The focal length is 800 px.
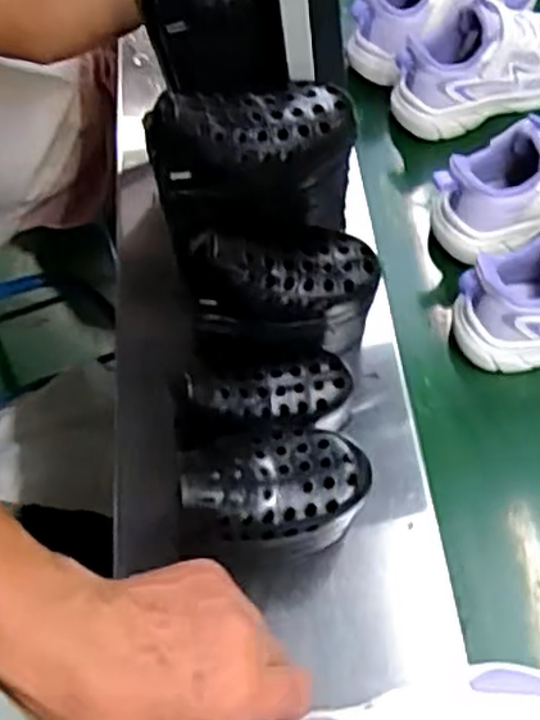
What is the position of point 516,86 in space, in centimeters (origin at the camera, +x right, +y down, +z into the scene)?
(25.8, -28.7, 78.3)

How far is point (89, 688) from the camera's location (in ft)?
1.24

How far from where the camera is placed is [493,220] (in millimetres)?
694

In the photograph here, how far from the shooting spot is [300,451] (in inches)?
20.22

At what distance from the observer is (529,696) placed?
494 millimetres

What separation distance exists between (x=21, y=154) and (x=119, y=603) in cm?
75.0

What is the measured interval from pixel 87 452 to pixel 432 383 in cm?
70.3

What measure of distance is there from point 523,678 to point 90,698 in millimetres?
272

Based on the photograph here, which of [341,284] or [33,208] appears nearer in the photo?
[341,284]

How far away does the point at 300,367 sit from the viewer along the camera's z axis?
0.59m

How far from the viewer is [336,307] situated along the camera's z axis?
1.929 ft

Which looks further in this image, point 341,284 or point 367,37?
point 367,37

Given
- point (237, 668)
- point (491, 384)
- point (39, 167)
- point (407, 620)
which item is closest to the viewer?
point (237, 668)

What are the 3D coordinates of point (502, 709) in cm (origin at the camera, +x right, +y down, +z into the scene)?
(14.4, 21.1, 49.6)

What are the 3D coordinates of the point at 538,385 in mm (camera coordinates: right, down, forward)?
(234, 22, 671)

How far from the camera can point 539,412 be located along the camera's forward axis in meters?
0.66

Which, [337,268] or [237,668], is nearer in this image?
[237,668]

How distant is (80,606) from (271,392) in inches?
9.04

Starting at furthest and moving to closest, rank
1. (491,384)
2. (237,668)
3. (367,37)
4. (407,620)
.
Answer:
1. (367,37)
2. (491,384)
3. (407,620)
4. (237,668)

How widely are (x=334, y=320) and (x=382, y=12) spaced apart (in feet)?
1.30

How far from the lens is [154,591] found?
40.5cm

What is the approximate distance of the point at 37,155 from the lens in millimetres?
1017
